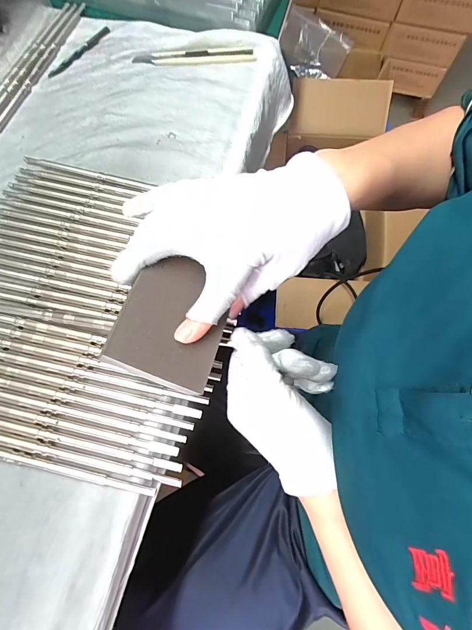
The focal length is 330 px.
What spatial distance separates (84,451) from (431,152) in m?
0.358

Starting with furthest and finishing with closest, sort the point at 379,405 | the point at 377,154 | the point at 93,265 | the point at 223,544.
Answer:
the point at 223,544
the point at 93,265
the point at 377,154
the point at 379,405

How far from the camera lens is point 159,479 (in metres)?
0.246

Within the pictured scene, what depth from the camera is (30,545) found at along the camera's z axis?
23.4cm

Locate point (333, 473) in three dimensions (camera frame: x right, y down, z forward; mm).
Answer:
(62, 101, 213)

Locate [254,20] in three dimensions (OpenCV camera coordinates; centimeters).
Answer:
(2.4, -36.8, 41.8)

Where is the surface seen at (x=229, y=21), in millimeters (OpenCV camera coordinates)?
(-8, -366, 417)

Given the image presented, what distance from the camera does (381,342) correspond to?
20.3cm

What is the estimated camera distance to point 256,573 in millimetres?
371

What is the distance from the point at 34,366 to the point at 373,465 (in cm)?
26.0

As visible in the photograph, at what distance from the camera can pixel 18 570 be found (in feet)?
0.746

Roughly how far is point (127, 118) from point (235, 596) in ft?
1.780

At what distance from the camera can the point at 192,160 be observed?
0.357 metres

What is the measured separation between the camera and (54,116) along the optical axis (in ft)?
1.239

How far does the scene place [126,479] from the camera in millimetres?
245

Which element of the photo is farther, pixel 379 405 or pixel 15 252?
pixel 15 252

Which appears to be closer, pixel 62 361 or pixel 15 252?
pixel 62 361

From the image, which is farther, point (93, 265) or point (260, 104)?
point (260, 104)

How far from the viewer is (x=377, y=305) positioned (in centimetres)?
21.2

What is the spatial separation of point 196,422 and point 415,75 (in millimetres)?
1579

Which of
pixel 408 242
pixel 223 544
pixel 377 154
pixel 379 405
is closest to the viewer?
pixel 379 405

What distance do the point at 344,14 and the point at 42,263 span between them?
4.586ft

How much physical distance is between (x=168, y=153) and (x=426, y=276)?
0.290 meters
